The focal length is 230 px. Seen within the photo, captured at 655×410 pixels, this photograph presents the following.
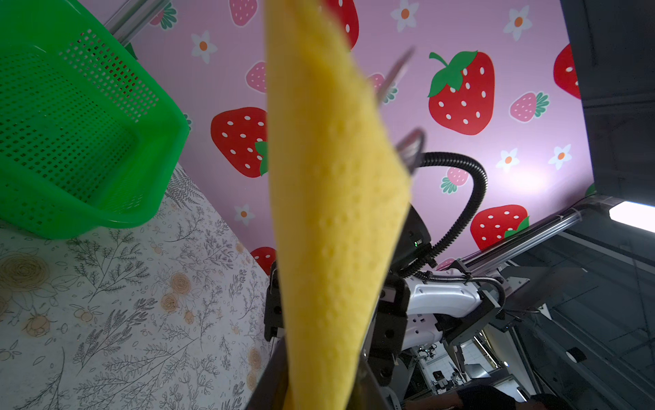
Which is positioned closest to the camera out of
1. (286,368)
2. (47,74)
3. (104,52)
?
(286,368)

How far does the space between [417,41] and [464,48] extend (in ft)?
0.375

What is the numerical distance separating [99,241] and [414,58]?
70.3 cm

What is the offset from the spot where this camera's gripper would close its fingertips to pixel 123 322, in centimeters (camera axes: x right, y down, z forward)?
(-24.8, 7.6, 19.7)

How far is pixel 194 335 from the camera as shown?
370 millimetres

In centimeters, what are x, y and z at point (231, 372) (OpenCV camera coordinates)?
(-15.0, 25.3, 39.5)

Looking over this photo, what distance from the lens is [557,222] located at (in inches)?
26.58

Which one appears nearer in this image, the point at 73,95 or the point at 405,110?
the point at 73,95

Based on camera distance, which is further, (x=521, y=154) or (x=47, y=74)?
(x=521, y=154)

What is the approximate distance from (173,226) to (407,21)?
66.6 centimetres

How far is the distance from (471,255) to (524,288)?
0.148 meters

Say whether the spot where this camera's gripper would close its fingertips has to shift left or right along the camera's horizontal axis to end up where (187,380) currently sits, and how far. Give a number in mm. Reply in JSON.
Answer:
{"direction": "left", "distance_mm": 185}

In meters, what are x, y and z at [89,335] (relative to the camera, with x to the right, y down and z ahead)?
(-0.257, 0.125, 0.256)

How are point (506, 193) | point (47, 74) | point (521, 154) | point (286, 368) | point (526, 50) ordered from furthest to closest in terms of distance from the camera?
point (506, 193), point (521, 154), point (526, 50), point (47, 74), point (286, 368)

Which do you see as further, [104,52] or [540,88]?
[540,88]

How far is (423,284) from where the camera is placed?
1.103 ft

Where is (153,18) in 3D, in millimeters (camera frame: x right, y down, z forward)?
(-384, -431, 534)

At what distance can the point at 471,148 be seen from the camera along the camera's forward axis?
621mm

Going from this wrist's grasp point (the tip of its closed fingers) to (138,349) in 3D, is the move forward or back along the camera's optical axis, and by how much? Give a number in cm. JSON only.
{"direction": "forward", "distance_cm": 19.7}

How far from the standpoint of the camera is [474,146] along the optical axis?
619mm

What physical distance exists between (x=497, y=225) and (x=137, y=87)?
38.76 inches

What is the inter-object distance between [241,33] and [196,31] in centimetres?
10.6

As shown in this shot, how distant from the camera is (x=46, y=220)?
240 mm

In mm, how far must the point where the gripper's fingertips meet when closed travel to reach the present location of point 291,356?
29

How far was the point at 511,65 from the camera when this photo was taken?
0.552m

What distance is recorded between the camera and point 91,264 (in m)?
0.293

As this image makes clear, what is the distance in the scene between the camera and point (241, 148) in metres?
0.625
